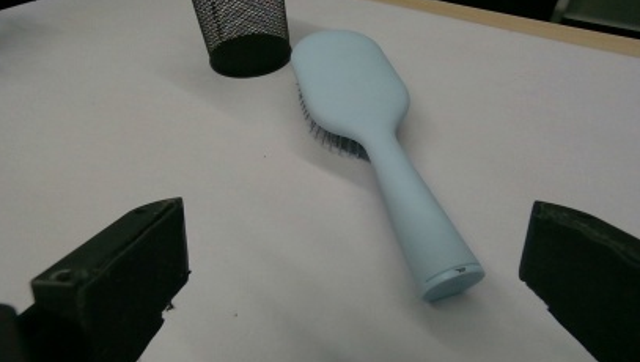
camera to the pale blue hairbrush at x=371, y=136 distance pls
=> 209 millimeters.
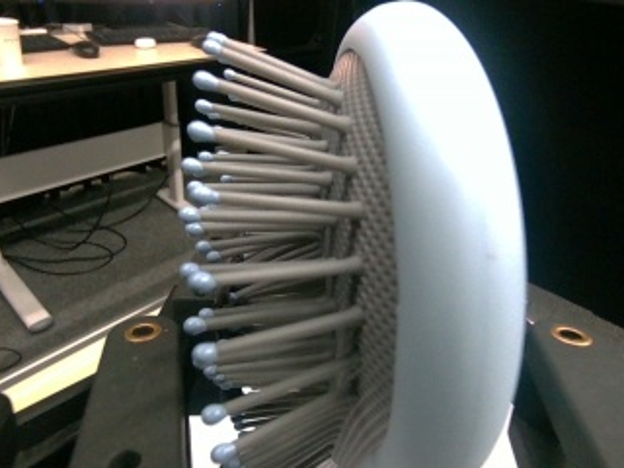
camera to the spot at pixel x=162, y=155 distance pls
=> 1801 millimeters.
